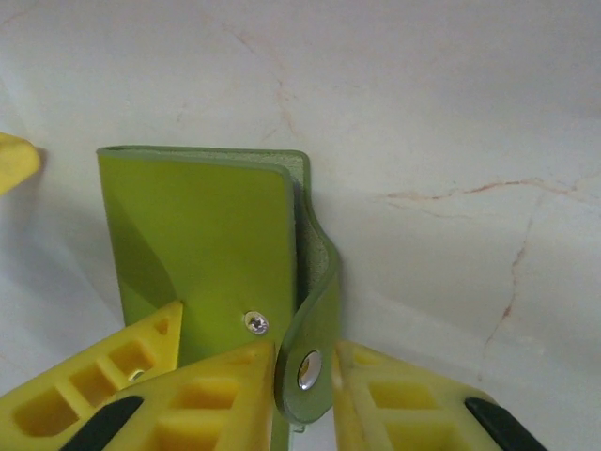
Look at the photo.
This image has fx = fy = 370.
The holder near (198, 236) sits 4.5 inches from the camera.
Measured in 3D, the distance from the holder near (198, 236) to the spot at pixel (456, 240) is 3.0 inches.
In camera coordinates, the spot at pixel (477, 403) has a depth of 2.5 inches.
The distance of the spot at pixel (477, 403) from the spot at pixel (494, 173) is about 2.1 inches.
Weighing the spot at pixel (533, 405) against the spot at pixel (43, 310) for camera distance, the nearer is the spot at pixel (533, 405).
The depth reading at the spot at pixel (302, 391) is 3.9 inches.
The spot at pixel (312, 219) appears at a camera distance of 4.4 inches.
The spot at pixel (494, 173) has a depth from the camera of 3.6 inches.
